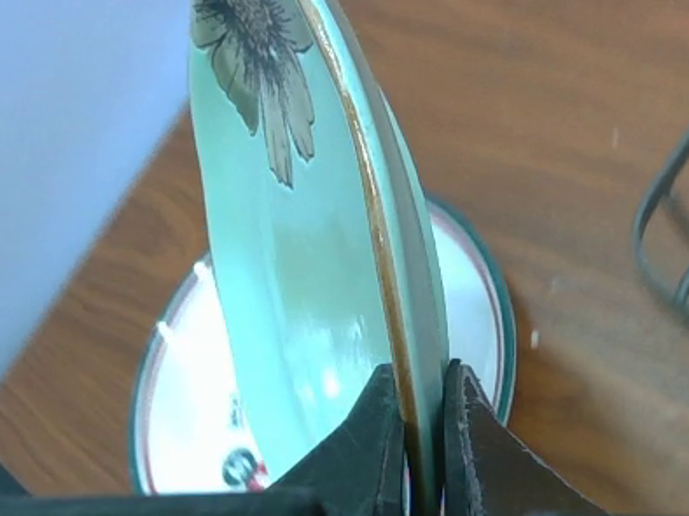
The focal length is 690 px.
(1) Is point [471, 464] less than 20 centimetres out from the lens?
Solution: yes
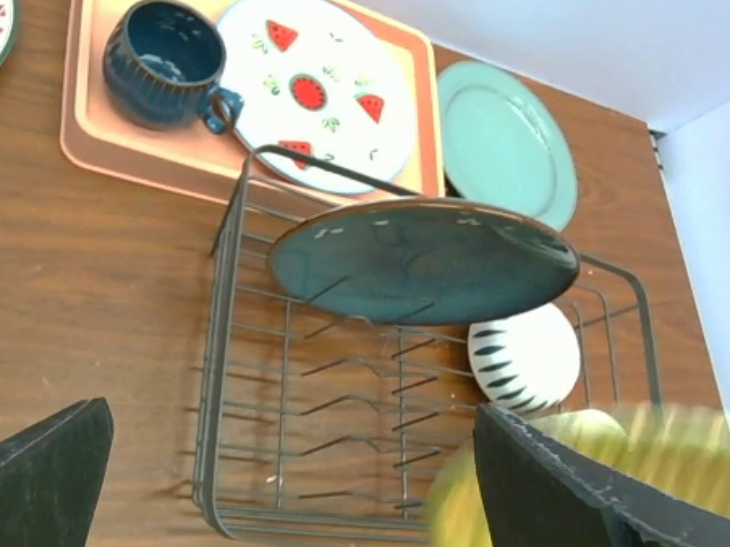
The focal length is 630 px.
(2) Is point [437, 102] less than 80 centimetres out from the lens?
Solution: yes
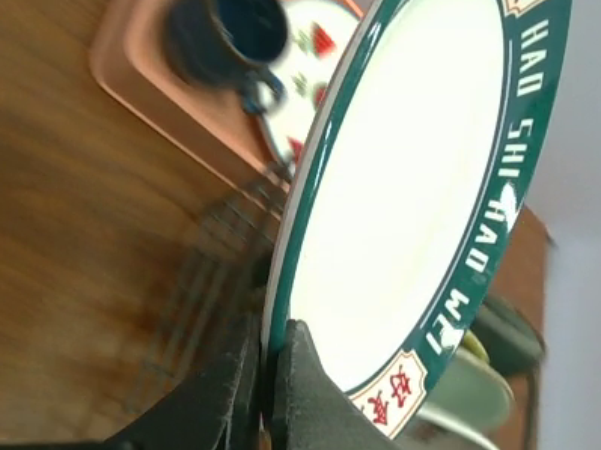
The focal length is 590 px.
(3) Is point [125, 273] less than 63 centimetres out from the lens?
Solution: yes
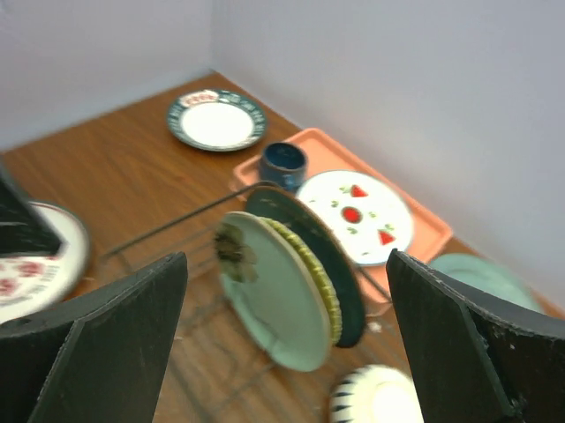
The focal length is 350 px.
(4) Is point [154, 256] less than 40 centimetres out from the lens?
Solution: no
